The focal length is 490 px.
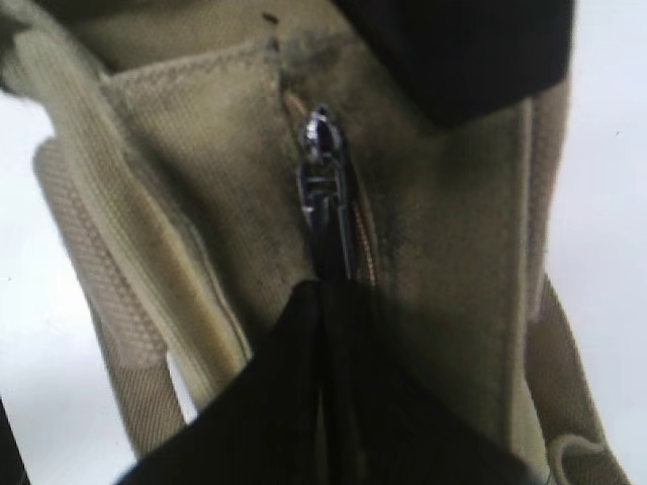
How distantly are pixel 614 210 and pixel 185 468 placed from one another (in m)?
0.294

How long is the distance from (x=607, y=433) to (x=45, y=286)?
12.89 inches

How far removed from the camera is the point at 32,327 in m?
0.263

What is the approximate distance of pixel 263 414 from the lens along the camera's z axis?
2.76 inches

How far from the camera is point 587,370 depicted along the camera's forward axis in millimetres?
292

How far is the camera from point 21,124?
0.850ft

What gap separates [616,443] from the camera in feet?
0.970

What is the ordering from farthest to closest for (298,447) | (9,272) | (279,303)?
(9,272) → (279,303) → (298,447)

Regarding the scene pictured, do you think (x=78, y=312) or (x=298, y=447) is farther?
(x=78, y=312)

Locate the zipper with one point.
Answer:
[329,216]

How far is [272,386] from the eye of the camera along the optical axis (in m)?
0.078

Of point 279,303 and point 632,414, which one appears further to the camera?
point 632,414

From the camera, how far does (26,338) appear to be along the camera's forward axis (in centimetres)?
26.2

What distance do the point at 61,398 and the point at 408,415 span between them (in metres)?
0.256

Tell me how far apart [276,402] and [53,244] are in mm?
233

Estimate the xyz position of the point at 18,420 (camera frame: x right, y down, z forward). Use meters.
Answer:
(-0.162, 0.104, 0.263)

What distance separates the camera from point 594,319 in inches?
11.47

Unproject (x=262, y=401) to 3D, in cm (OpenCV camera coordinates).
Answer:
(-0.9, 2.6, 7.4)
